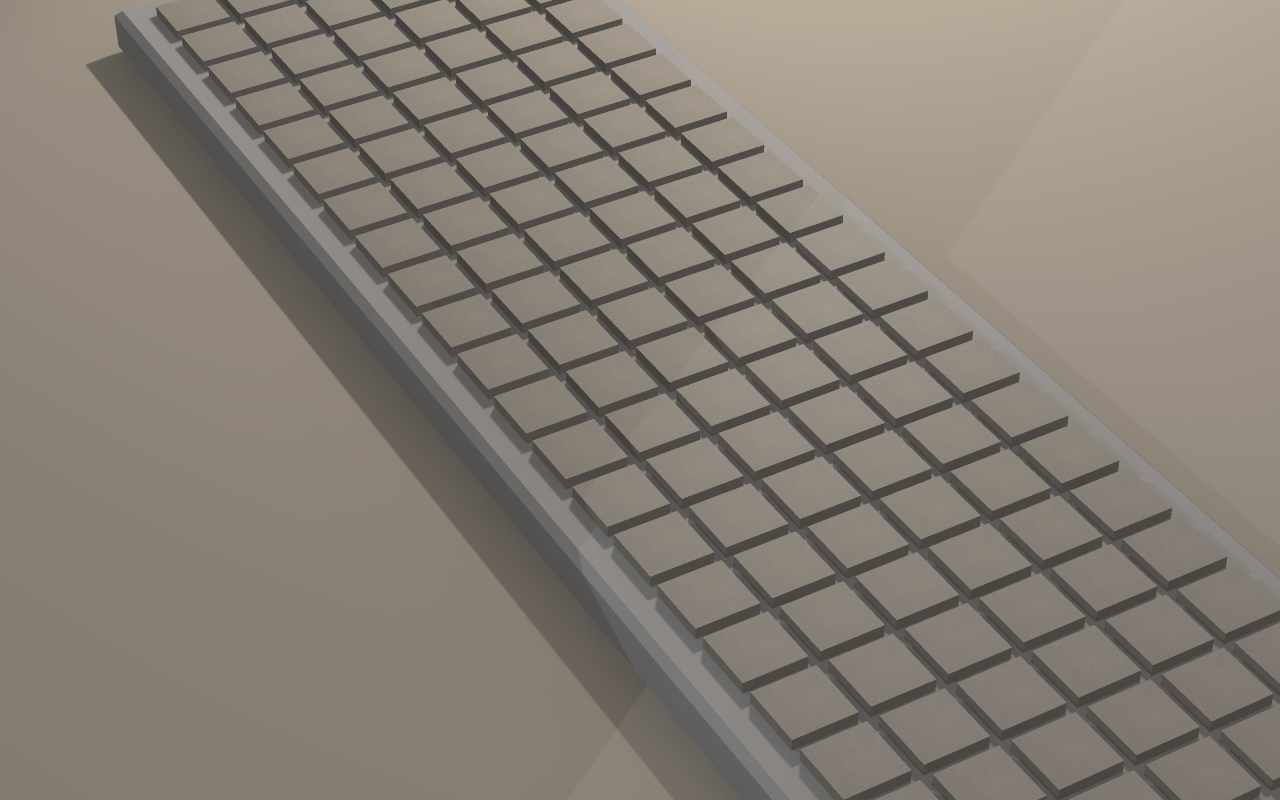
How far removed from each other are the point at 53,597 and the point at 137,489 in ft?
0.13

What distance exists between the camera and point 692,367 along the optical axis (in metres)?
0.66

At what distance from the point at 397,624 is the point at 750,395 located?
0.10 meters

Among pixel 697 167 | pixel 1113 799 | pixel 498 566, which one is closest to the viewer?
pixel 1113 799

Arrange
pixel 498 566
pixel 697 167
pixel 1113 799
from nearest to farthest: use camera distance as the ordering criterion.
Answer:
1. pixel 1113 799
2. pixel 498 566
3. pixel 697 167

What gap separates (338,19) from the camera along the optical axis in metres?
0.79

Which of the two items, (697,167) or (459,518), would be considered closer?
(459,518)

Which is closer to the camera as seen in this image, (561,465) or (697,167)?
(561,465)

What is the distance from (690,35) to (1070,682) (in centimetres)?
29.9

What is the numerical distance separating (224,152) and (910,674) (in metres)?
0.27

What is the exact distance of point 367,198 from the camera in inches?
28.10

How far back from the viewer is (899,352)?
2.167 feet

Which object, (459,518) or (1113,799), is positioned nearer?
(1113,799)

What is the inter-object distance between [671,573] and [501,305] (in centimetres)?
10.7

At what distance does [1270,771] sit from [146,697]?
0.768 ft

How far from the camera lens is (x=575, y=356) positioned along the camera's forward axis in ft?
2.17

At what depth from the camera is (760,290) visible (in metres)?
0.68

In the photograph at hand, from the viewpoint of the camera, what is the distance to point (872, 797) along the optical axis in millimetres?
550

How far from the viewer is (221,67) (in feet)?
2.51

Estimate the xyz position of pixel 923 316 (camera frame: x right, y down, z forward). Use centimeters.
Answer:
(6.8, -2.0, 67.2)

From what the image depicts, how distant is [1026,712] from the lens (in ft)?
1.85

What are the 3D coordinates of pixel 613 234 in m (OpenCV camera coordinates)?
(-0.007, -0.042, 0.701)

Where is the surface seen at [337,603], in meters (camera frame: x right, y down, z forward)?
(-0.067, 0.045, 0.617)
